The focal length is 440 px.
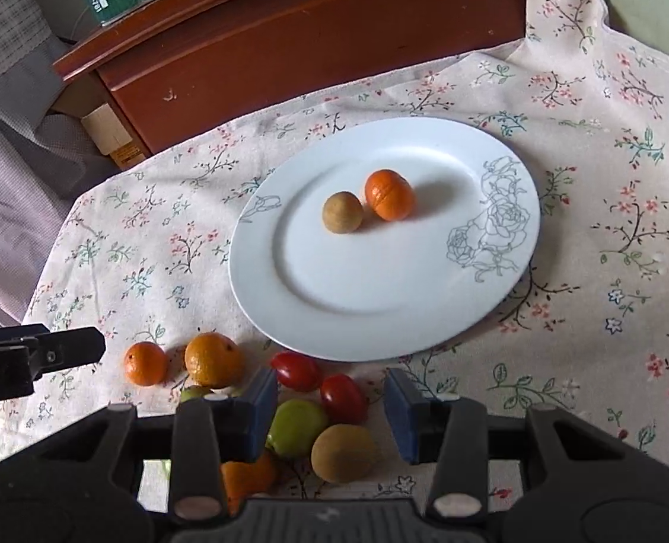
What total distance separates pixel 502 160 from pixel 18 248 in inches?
26.81

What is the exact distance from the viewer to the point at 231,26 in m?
0.344

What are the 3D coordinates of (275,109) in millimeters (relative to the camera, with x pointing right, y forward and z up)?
(-58, 412, 159)

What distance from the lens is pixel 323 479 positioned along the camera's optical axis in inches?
7.72

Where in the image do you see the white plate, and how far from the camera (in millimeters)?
(333, 284), 266 millimeters

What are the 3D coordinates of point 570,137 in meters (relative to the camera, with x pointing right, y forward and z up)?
(0.169, 0.274, 0.096)

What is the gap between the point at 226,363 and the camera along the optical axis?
237 millimetres

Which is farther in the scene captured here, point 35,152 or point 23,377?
point 35,152

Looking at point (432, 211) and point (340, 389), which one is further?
point (432, 211)

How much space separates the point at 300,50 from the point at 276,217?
17.4 cm

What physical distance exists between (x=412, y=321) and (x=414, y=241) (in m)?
0.061

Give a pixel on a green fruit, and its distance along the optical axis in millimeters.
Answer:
(298, 428), 196 millimeters

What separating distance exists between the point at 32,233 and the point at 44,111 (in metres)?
0.190

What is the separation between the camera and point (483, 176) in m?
0.273

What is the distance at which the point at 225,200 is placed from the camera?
0.356m

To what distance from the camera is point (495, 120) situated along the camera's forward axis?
0.303m

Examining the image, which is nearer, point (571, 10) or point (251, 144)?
point (571, 10)

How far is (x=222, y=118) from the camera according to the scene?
0.422 meters

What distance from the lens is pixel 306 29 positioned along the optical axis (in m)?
0.351

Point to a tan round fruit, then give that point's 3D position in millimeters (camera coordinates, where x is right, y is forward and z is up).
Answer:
(343,213), at (5, 273, 36)
